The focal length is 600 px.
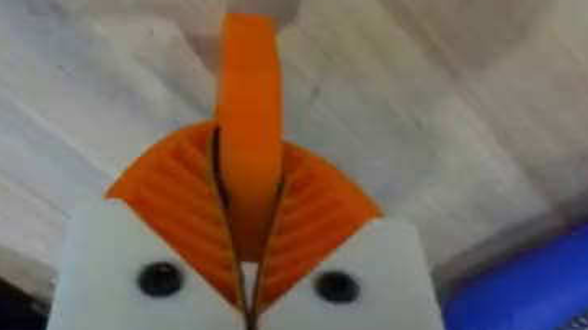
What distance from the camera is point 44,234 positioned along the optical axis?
30.1cm

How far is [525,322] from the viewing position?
1.011ft

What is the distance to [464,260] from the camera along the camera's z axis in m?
0.338

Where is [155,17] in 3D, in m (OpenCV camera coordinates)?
(-0.057, -0.061, 0.238)

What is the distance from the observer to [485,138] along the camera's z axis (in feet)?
0.954

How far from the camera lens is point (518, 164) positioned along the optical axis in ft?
0.991

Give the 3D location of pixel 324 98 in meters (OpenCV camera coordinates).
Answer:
(0.013, -0.030, 0.270)

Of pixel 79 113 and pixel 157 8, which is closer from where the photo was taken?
pixel 157 8

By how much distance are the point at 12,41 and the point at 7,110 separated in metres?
0.035

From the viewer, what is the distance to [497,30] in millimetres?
257

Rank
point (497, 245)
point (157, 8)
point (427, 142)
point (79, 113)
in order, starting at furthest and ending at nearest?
point (497, 245), point (427, 142), point (79, 113), point (157, 8)

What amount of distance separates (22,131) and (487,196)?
22.9 cm

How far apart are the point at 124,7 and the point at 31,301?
0.609 feet

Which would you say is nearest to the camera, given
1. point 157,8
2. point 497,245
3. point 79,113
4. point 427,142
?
point 157,8

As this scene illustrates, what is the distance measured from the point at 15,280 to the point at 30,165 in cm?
8.0

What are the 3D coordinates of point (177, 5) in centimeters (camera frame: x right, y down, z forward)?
(-4.7, -6.5, 23.6)

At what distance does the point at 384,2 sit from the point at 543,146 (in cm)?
11.2

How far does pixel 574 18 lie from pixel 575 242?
11.5 cm

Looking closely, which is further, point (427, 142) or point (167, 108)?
point (427, 142)

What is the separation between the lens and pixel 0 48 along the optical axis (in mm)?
239

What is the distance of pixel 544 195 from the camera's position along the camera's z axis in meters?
0.316

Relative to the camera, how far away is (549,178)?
0.309 m

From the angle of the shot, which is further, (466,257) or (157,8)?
(466,257)
